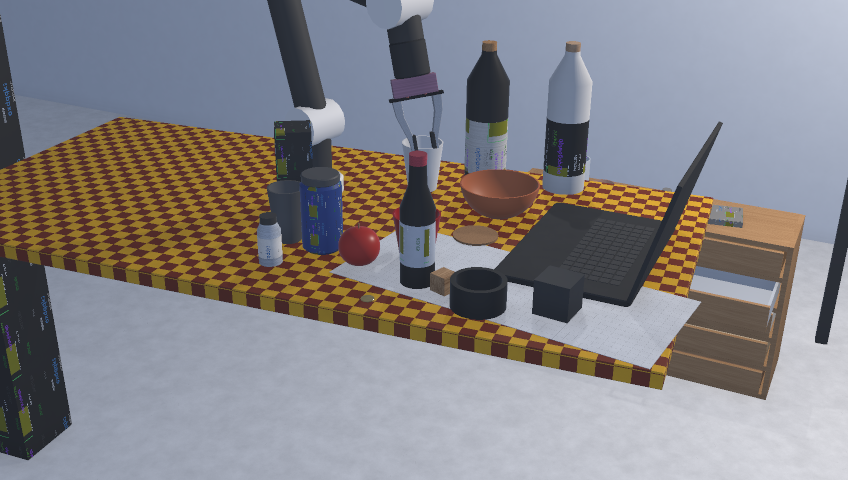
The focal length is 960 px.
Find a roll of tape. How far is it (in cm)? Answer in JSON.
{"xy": [478, 300], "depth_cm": 151.1}
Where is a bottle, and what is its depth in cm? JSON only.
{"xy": [487, 112], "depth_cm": 194.3}
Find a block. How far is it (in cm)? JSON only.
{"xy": [558, 294], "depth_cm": 150.6}
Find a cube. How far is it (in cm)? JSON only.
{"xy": [441, 281], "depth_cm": 158.9}
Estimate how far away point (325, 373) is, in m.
3.059
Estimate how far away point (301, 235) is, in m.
1.794
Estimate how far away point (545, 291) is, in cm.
151.6
